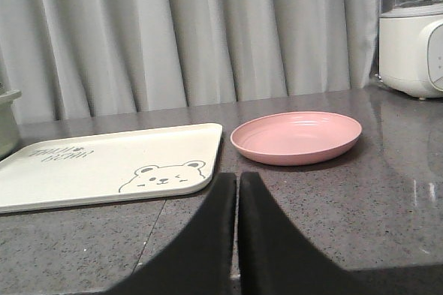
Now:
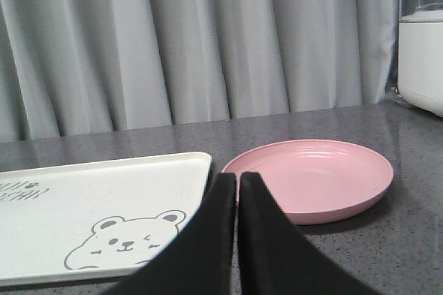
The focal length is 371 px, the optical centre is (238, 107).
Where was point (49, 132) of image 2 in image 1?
[82, 113]
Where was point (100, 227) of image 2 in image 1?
[141, 172]
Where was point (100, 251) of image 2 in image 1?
[144, 185]
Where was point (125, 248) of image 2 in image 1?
[162, 182]
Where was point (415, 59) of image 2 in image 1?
[391, 49]
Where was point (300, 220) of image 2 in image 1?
[289, 160]
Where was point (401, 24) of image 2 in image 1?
[381, 19]
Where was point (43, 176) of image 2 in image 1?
[87, 143]
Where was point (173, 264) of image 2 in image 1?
on the gripper
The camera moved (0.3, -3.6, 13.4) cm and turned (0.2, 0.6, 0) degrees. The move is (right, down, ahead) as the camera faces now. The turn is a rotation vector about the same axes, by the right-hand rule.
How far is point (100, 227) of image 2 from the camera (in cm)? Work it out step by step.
Same point in image 1: (141, 172)
Lens distortion: small
Corrected for the turn = (141, 172) rotated by (-0.2, -0.6, 0) degrees = (137, 174)
Disparity in y = 174 - 227 = -53 px
Pixels from centre = 174 - 107 = 67 px
Depth = (focal length * move down - pixels from centre * move ahead) / disparity = (371 * (-3.6) - 67 * 13.4) / (-53) = (-1335.6 - 897.8) / (-53) = -2233.4 / (-53) = 42.1 cm
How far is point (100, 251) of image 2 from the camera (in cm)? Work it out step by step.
Same point in image 1: (144, 185)
Lens distortion: small
Corrected for the turn = (144, 185) rotated by (-0.2, -0.6, 0) degrees = (140, 187)
Disparity in y = 187 - 251 = -64 px
Pixels from centre = 187 - 107 = 80 px
Depth = (focal length * move down - pixels from centre * move ahead) / disparity = (371 * (-3.6) - 80 * 13.4) / (-64) = (-1335.6 - 1072) / (-64) = -2407.6 / (-64) = 37.6 cm
